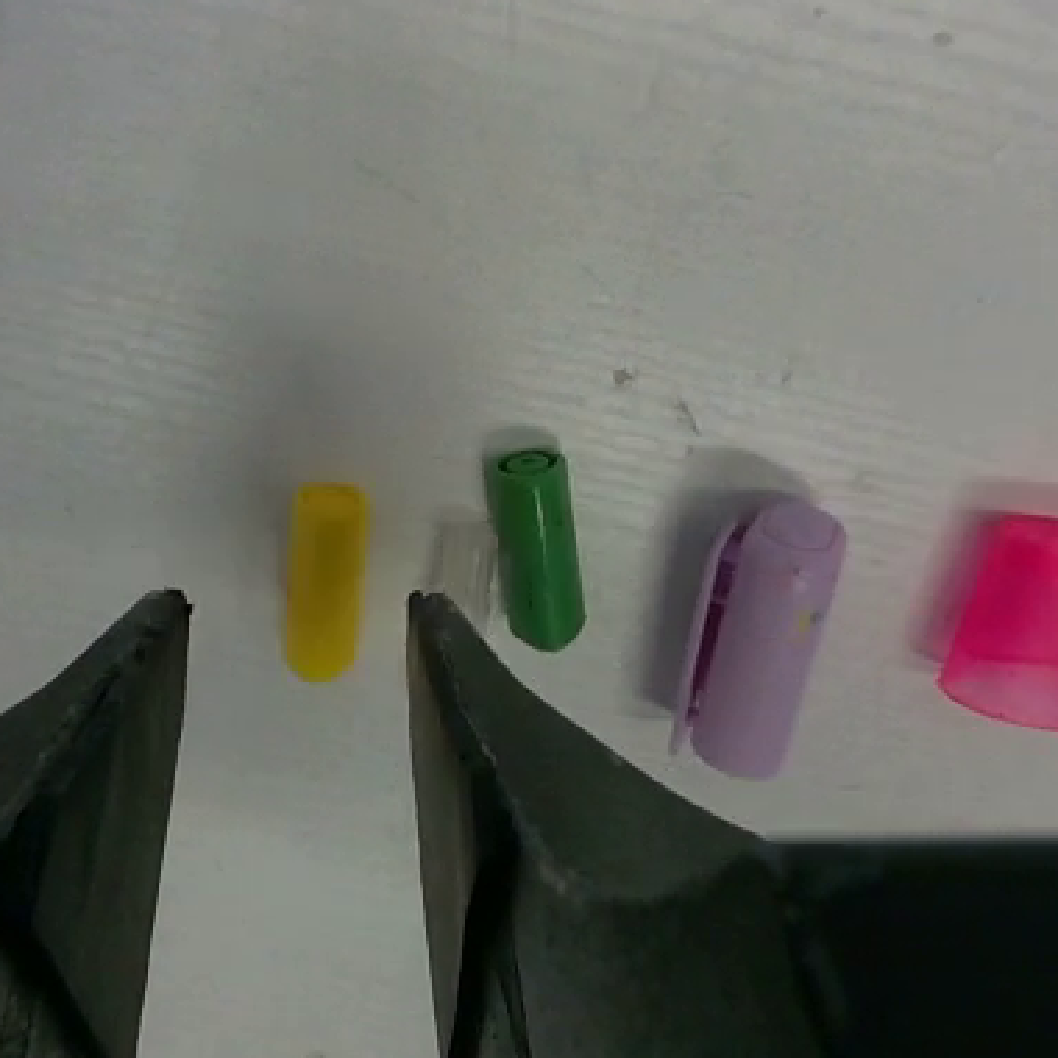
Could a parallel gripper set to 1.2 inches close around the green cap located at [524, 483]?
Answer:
yes
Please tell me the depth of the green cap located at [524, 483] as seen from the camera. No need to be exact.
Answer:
The image puts the green cap located at [524, 483] at a depth of 6 inches.
